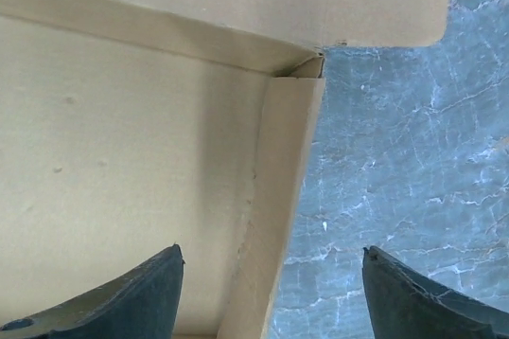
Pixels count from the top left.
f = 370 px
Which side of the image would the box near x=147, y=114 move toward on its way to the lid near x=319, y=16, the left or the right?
right
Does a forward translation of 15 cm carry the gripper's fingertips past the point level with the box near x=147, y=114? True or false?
true
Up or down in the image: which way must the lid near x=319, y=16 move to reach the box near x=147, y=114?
down
